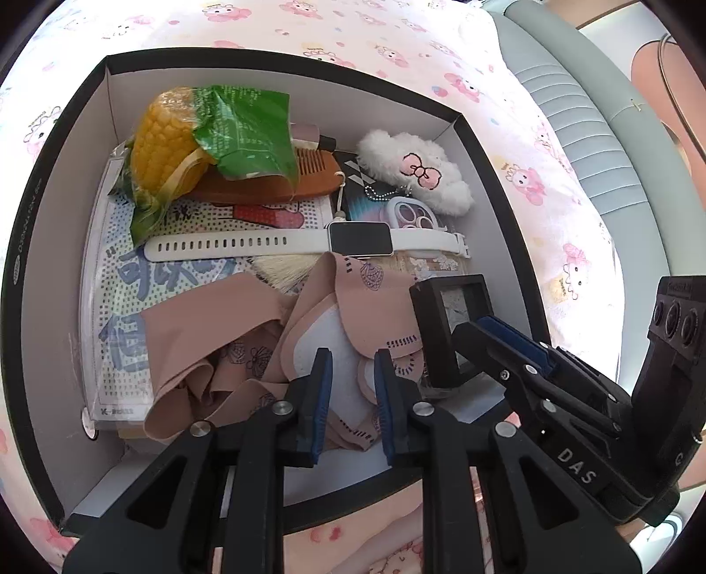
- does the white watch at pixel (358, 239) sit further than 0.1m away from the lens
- Yes
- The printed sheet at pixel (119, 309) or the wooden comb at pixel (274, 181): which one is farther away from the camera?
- The wooden comb
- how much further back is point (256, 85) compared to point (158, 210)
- 0.023m
